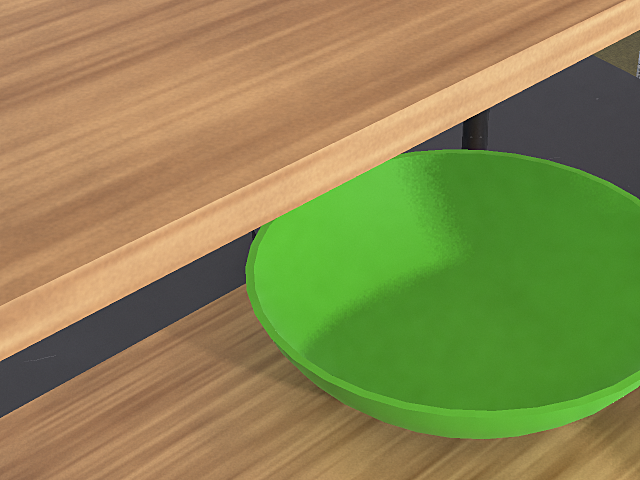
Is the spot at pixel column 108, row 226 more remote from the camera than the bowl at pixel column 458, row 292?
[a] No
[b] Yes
[a]
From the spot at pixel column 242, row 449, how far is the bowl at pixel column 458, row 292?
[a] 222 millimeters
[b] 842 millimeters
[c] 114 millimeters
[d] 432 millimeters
[c]
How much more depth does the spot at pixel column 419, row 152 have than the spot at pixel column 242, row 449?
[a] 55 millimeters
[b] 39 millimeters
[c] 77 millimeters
[c]
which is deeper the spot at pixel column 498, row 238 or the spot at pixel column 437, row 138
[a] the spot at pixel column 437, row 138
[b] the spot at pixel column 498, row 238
[a]
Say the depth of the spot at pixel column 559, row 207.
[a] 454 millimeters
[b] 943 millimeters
[a]
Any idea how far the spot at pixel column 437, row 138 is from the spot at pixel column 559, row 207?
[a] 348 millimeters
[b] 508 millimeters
[b]
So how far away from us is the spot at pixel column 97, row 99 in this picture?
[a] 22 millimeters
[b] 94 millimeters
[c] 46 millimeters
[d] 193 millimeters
[d]
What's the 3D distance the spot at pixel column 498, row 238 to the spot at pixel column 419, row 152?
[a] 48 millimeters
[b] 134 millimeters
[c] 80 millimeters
[a]
